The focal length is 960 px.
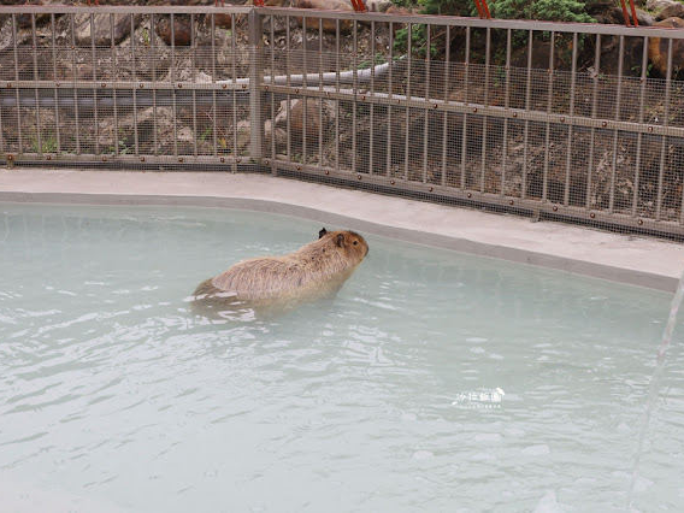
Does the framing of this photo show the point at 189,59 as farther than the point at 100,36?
No

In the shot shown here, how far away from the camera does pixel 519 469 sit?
614 centimetres

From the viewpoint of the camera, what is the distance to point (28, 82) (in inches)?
563

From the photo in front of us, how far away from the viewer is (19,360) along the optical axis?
25.5 ft

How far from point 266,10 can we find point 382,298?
6065mm

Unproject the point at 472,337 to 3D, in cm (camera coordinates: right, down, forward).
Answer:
(116, 72, 854)

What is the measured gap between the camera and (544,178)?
11624mm

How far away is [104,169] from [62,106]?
112 centimetres

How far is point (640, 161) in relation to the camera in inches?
427

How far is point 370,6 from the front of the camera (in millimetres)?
17789

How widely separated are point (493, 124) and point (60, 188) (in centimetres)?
607

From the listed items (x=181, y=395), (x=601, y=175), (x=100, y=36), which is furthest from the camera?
(x=100, y=36)

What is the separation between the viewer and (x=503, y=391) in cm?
734

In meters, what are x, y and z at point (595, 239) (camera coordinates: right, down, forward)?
(2.92, -0.20, 11.06)

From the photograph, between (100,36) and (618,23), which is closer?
(618,23)

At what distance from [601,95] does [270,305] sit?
4.90 metres

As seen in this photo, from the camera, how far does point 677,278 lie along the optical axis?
31.6 feet

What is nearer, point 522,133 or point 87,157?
point 522,133

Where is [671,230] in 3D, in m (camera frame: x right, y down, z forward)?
(3.70, -0.29, 10.80)

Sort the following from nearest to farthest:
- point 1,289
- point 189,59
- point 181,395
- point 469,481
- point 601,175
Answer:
point 469,481, point 181,395, point 1,289, point 601,175, point 189,59

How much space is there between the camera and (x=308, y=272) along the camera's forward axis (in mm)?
8841

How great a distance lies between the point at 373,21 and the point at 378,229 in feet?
9.56

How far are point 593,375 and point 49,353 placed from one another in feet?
14.7
